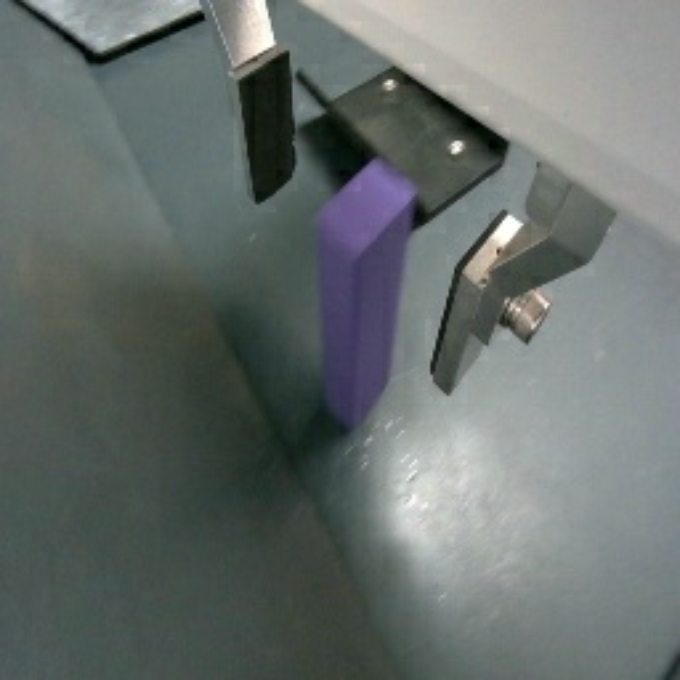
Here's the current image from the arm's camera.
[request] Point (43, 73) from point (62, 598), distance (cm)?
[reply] 31.1 centimeters.
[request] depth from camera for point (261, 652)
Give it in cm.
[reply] 13.5 centimeters.
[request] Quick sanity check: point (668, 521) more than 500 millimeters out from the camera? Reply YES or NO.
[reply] NO.
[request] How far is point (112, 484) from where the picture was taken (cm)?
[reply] 13.8 centimeters.
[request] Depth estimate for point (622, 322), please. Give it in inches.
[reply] 9.6 inches.
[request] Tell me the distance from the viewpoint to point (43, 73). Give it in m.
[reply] 0.303 meters.
